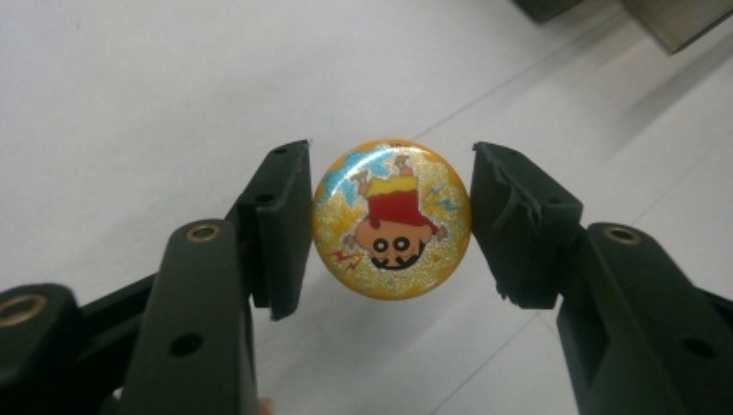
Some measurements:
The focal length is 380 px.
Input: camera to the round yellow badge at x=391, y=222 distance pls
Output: About 9.2cm from the camera.
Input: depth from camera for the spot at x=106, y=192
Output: Roughly 14.9cm.
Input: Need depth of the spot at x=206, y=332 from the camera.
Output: Around 5.4cm.
